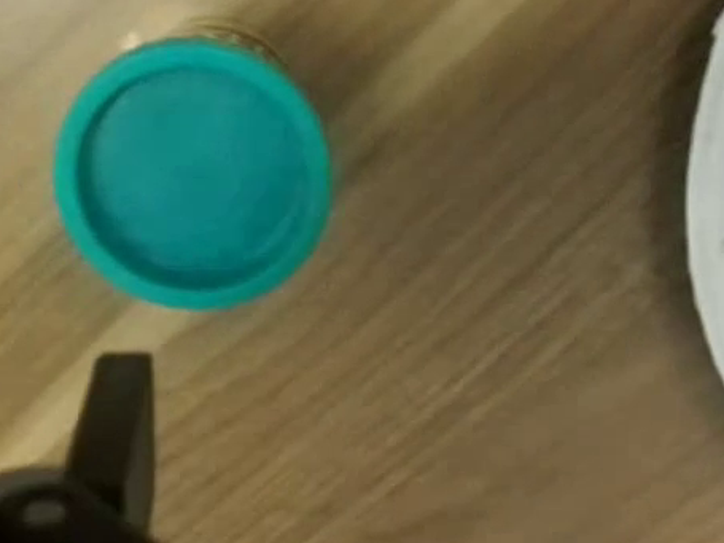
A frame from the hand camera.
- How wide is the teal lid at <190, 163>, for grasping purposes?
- 4.9 cm
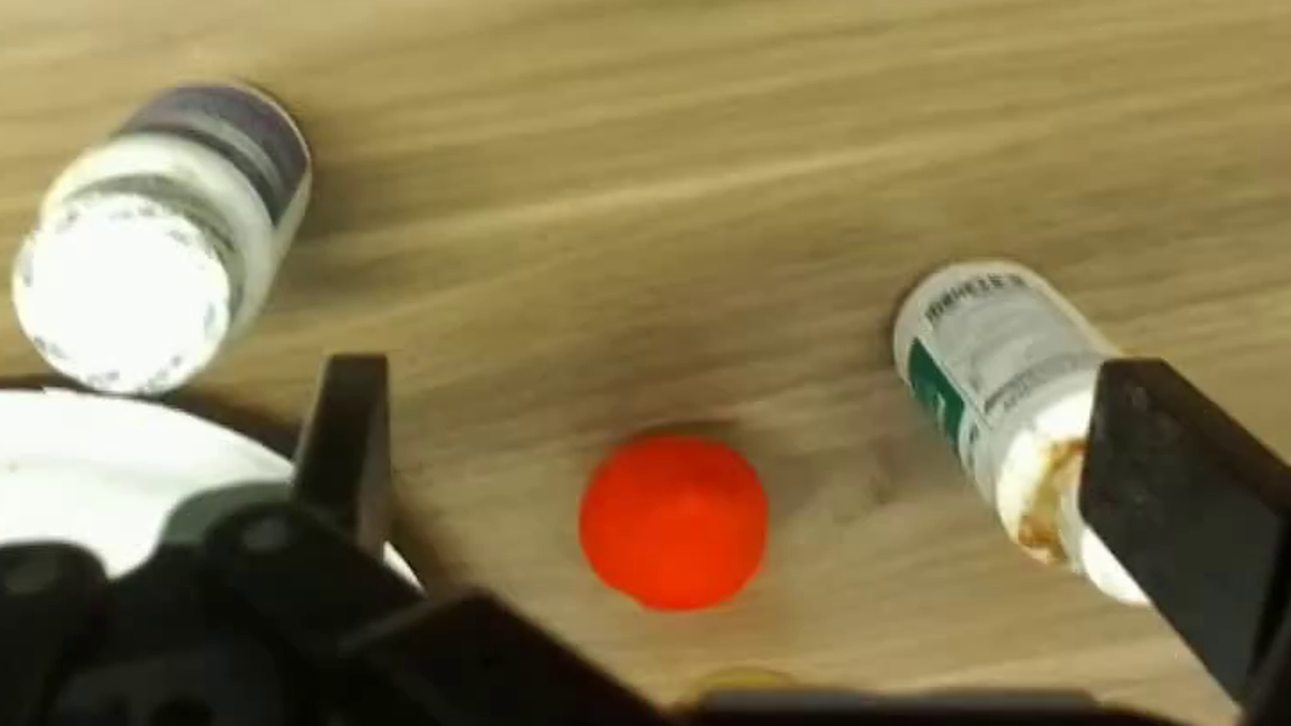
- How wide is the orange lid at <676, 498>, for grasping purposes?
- 4.4 cm
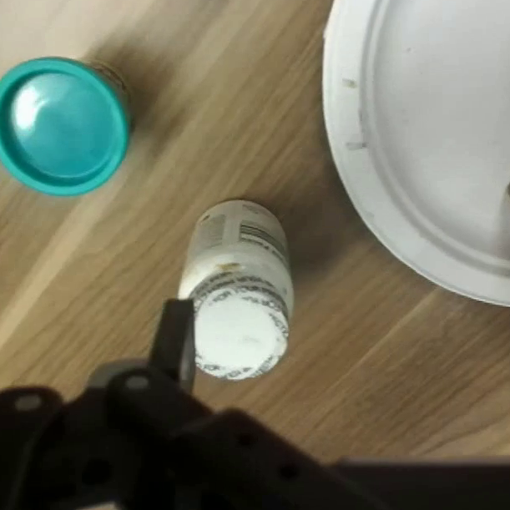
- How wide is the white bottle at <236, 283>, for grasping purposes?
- 4.2 cm
